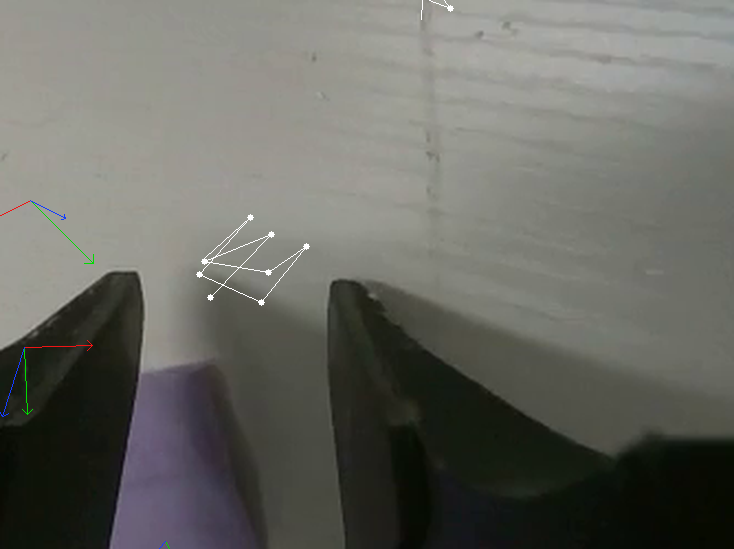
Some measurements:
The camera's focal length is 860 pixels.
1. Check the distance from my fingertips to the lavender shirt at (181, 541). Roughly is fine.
0.05 metres.
